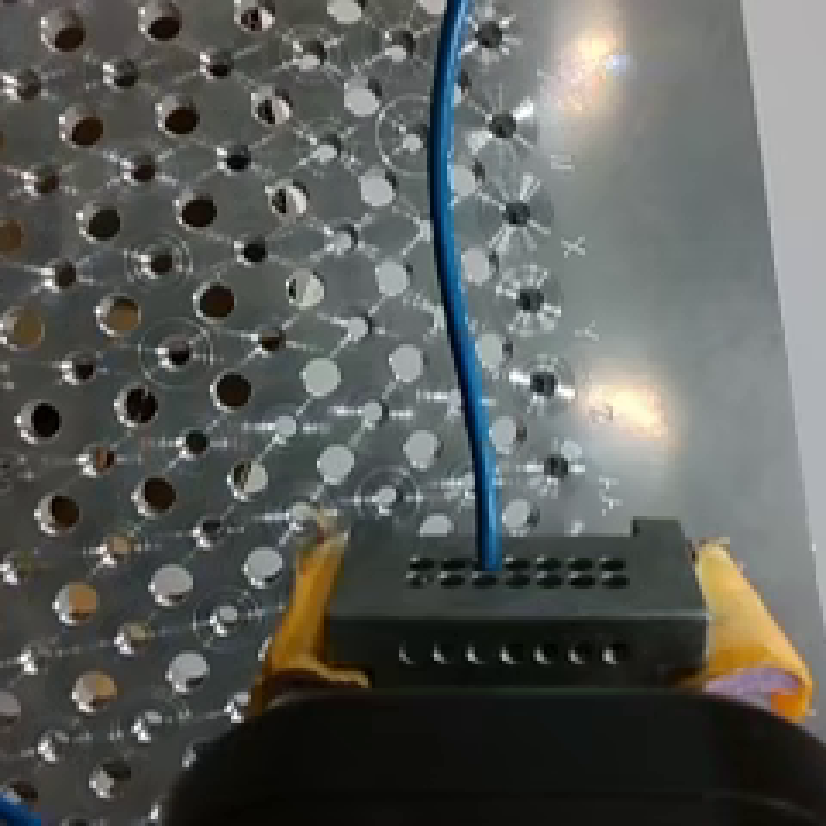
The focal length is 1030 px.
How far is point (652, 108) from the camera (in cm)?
24.4
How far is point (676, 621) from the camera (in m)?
0.10
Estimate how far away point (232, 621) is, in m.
0.23
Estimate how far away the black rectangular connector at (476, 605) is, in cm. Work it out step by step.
Physical size ~ 3.9 cm
Edge pixels: (328, 607), (703, 603)
Size in the image = sqrt((703 - 328)**2 + (607 - 603)**2) = 375 px
Depth = focal length * physical size / size in the image = 1030 * 3.9 / 375 = 10.7 cm
